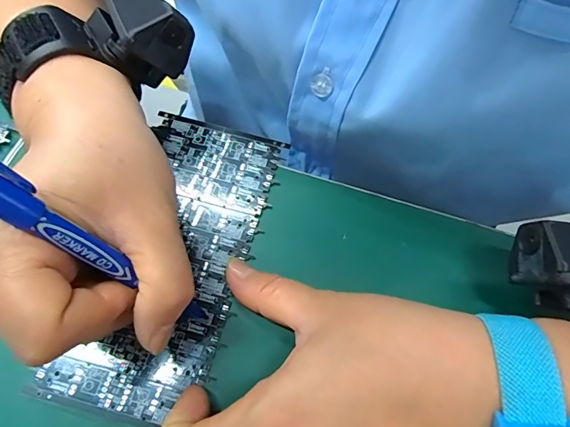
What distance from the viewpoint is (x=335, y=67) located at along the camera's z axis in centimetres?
20.5

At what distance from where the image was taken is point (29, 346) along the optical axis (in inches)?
5.35

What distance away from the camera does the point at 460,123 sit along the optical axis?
0.628ft

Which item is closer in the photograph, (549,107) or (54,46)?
(549,107)

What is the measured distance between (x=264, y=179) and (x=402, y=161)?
7.8cm

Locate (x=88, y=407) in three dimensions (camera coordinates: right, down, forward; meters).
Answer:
(-0.088, 0.088, 0.194)

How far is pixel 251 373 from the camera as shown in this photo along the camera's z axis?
0.668 ft

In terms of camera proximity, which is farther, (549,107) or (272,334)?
(272,334)

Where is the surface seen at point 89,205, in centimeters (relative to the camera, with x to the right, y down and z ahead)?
(-7.2, -0.3, 15.9)

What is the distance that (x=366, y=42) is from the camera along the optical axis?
19.4 cm

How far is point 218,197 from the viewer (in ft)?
0.79

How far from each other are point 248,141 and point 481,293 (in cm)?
15.6

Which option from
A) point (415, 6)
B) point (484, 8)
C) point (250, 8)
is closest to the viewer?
point (484, 8)

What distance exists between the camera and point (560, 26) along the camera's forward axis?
15.5cm

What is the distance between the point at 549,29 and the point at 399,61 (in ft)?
0.19

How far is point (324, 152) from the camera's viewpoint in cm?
26.0

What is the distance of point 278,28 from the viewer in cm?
20.4

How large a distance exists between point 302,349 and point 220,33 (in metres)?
0.17

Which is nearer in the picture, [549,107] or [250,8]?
[549,107]

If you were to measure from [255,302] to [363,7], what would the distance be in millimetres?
143

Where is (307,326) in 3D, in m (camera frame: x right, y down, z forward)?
(0.010, 0.049, 0.182)

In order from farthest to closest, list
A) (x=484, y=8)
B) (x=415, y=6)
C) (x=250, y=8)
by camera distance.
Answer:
(x=250, y=8) → (x=415, y=6) → (x=484, y=8)

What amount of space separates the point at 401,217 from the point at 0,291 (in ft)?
0.62
